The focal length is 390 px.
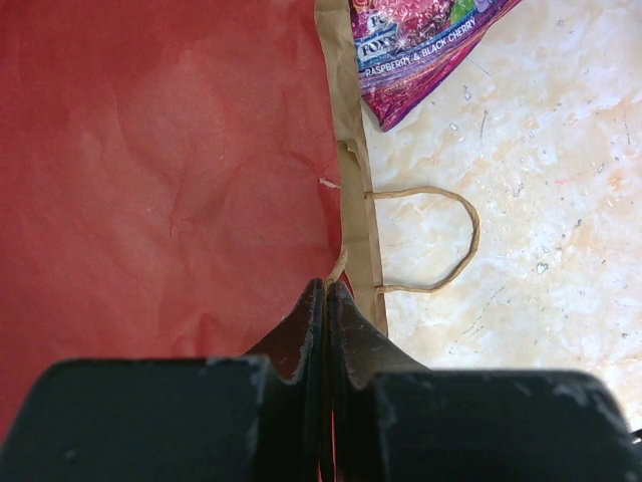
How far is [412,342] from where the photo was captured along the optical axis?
0.32 m

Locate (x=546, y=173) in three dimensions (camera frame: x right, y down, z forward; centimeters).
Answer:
(16.6, -5.1, 29.2)

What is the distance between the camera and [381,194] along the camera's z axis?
0.946 feet

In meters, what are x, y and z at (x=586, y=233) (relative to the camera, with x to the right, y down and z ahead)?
(0.201, -0.006, 0.299)

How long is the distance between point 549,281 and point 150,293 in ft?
0.98

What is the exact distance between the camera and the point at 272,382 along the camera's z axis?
0.128 ft

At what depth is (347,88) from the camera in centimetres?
25.9

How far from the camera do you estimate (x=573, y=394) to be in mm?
32

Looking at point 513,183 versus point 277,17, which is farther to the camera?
point 513,183

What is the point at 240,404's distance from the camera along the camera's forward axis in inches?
1.25

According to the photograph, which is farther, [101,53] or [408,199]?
[408,199]

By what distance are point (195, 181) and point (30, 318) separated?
14.5cm

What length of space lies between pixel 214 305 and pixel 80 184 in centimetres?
11.9

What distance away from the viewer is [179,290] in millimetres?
275

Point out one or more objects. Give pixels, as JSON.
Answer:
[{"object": "tan cord handle", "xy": [475, 233]}]

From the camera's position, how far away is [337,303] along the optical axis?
11.9cm

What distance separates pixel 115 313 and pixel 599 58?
0.39 metres

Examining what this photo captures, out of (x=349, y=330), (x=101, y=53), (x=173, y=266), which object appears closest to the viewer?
(x=349, y=330)
